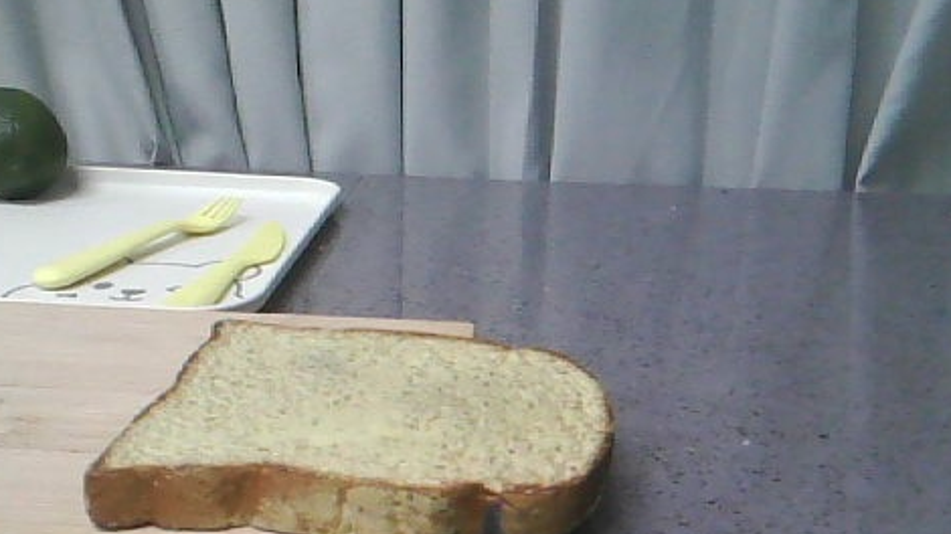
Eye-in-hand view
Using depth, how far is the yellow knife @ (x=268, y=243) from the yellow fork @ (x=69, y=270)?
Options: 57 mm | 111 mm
111 mm
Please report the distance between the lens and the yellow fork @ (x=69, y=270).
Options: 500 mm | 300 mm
500 mm
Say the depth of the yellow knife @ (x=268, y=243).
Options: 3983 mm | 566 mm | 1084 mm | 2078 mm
566 mm
